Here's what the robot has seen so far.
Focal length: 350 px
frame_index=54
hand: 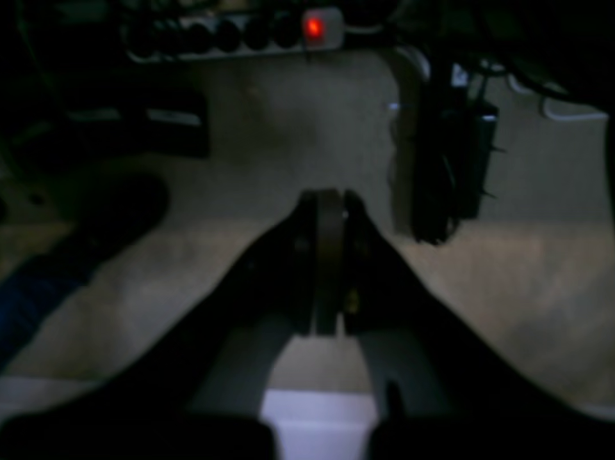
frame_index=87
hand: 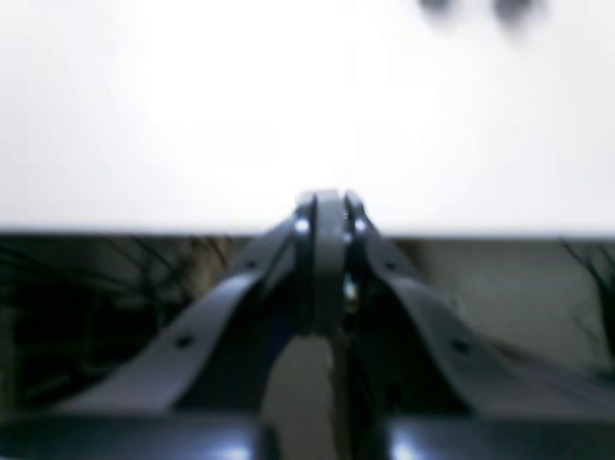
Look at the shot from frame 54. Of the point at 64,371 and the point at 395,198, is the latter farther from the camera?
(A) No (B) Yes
(A)
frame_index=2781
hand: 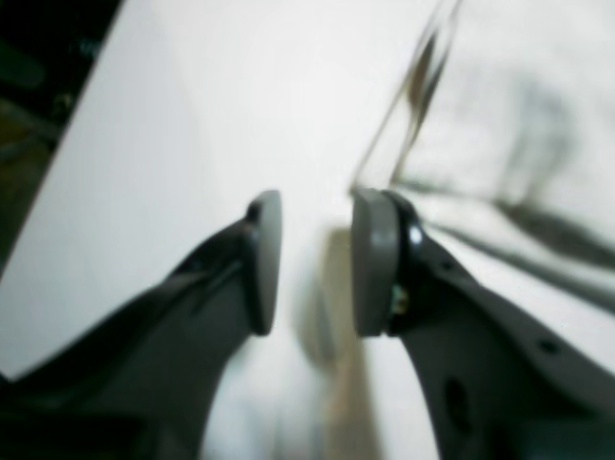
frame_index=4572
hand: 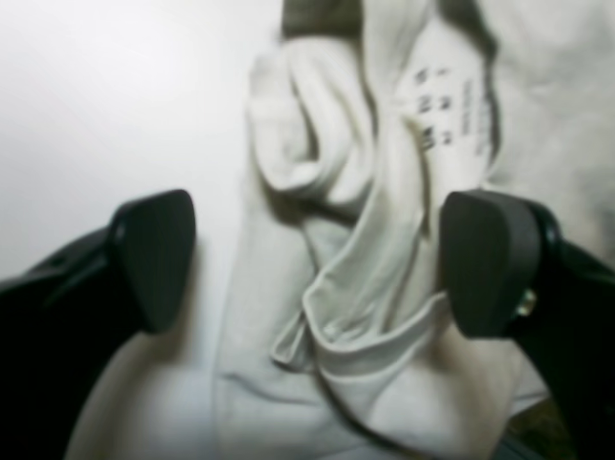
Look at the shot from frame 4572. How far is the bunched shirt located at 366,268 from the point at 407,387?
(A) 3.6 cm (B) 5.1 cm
(B)
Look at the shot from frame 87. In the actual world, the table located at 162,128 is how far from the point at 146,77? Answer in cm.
2.5 cm
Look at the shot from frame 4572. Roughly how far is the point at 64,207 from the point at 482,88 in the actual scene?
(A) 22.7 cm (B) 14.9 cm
(B)
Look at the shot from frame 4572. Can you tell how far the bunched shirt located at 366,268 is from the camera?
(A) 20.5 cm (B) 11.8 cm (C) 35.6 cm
(B)
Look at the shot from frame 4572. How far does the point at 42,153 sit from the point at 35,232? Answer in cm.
2.6 cm
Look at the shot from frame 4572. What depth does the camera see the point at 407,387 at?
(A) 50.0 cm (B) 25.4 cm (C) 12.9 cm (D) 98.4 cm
(C)
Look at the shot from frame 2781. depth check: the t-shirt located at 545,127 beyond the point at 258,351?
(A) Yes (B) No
(B)
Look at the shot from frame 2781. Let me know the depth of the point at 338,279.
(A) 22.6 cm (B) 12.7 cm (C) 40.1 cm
(B)
